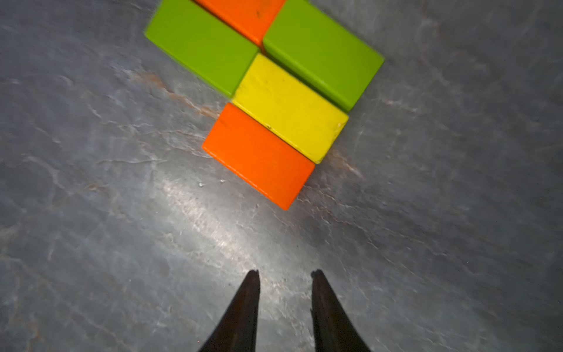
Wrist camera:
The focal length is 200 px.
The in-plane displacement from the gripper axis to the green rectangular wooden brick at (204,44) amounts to 0.04 meters to the left and 0.10 meters up.
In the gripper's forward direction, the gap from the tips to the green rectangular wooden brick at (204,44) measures 0.06 meters.
